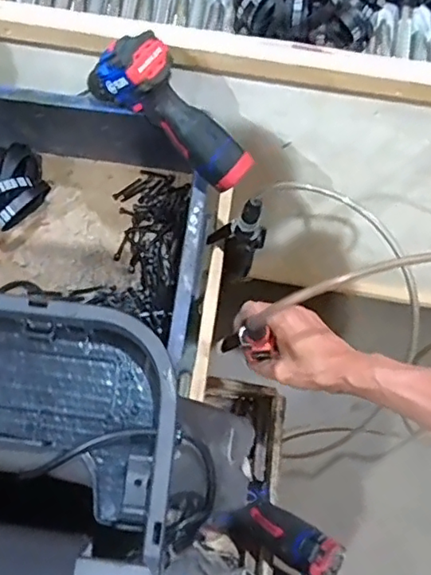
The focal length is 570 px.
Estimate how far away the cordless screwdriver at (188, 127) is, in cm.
66.7
